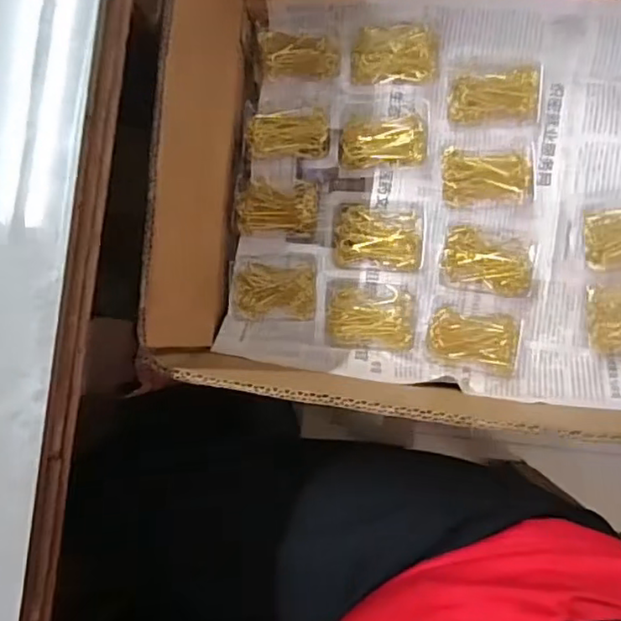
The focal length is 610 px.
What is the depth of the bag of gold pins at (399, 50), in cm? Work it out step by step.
Edge pixels: (350, 54), (438, 54)
Actual span ≈ 7.5 cm
Span in pixels = 438 - 350 = 88 px
Depth = focal length * actual span / span in pixels = 610 * 7.5 / 88 = 52.0 cm
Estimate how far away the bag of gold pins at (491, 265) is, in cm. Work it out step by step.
Edge pixels: (441, 252), (532, 270)
Actual span ≈ 7.7 cm
Span in pixels = sqrt((532 - 441)^2 + (270 - 252)^2) = 93 px
Depth = focal length * actual span / span in pixels = 610 * 7.7 / 93 = 50.5 cm
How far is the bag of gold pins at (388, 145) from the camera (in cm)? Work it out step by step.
Edge pixels: (339, 145), (427, 138)
Actual span ≈ 7.7 cm
Span in pixels = sqrt((427 - 339)^2 + (145 - 138)^2) = 88 px
Depth = focal length * actual span / span in pixels = 610 * 7.7 / 88 = 53.4 cm
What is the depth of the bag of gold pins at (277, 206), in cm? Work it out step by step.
Edge pixels: (235, 207), (319, 209)
Actual span ≈ 7.4 cm
Span in pixels = sqrt((319 - 235)^2 + (209 - 207)^2) = 84 px
Depth = focal length * actual span / span in pixels = 610 * 7.4 / 84 = 53.7 cm
